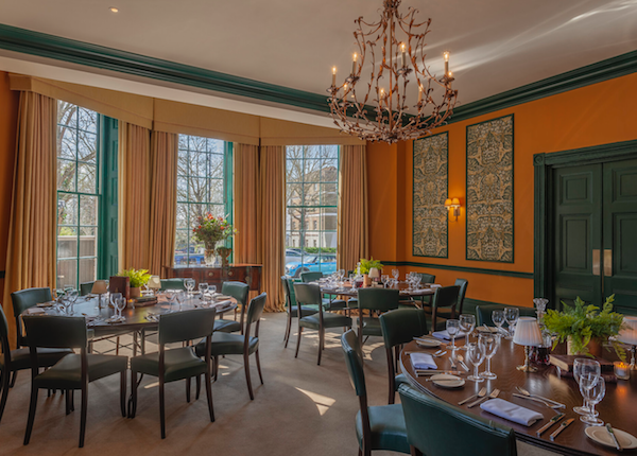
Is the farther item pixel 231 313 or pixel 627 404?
pixel 231 313

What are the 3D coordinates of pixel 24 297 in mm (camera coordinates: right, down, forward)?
(-2892, 685, 4004)

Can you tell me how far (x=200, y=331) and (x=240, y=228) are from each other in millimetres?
4605

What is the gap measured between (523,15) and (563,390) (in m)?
3.36

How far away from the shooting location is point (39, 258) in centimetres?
509

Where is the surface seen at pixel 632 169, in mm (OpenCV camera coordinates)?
(3601, -676, 4664)

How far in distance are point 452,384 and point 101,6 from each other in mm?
4104

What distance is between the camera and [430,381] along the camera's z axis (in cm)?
210

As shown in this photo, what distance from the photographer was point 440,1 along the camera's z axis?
11.6 ft

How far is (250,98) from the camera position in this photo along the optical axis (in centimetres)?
555

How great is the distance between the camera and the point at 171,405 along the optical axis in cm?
357

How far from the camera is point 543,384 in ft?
6.74

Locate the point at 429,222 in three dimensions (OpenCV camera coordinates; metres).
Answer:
(1.96, -0.10, 7.18)

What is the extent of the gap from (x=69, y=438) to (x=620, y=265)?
575cm

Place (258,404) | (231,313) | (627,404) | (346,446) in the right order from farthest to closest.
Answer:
(231,313)
(258,404)
(346,446)
(627,404)

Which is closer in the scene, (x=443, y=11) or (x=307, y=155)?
(x=443, y=11)

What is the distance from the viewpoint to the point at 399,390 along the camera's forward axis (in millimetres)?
1656

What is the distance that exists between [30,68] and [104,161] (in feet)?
6.51

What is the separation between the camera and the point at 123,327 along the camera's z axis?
3162 mm

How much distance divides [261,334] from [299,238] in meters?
2.59

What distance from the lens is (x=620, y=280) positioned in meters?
4.75

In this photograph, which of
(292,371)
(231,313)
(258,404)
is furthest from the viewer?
(231,313)

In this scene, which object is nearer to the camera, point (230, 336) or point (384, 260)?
point (230, 336)
